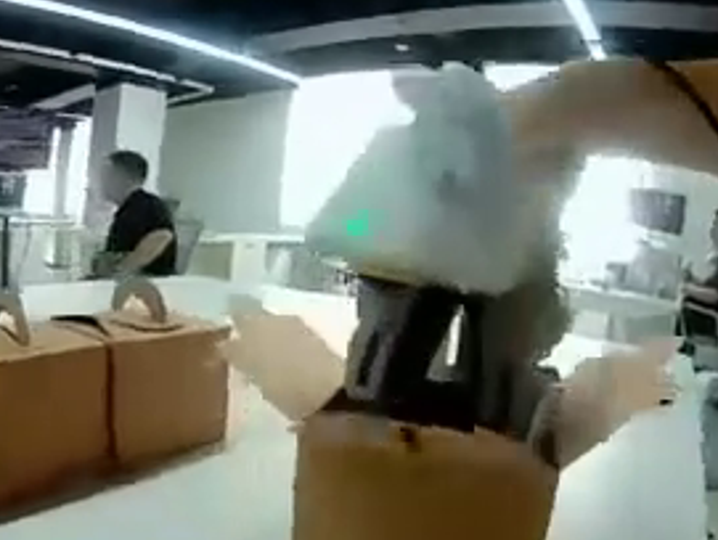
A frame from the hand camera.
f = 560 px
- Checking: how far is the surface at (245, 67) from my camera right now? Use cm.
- ~505.6 cm
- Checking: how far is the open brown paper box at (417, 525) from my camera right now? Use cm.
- ~18.6 cm
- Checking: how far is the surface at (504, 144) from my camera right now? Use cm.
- ~17.6 cm
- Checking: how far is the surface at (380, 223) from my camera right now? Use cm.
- ~17.8 cm
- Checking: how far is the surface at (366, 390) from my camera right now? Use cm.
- ~24.7 cm
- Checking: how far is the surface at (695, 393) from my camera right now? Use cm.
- ~58.3 cm
